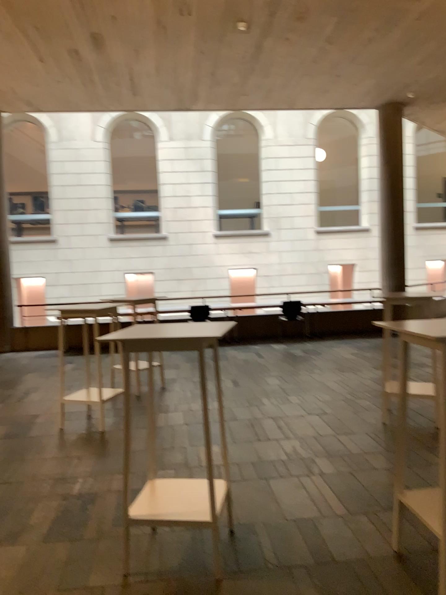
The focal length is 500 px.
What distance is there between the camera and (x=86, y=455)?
158 inches

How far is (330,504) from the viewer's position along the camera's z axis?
3.07 meters

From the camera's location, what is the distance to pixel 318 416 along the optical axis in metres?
4.75

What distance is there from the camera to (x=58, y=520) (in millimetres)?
2984

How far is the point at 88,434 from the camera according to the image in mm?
4477

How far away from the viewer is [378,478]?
341 cm

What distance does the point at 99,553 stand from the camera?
262 centimetres

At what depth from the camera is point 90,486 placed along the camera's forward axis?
3.45 meters

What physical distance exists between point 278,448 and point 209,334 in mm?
1963

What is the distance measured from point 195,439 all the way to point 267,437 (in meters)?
0.64

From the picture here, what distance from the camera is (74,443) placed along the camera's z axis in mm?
4262

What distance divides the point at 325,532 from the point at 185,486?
2.69ft

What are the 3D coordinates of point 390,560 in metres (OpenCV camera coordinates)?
(0.83, 1.32, 2.47)

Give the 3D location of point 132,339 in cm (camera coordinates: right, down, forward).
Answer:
(-45, 22, 246)

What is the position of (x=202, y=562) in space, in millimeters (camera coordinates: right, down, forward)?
(-110, 1341, 2494)
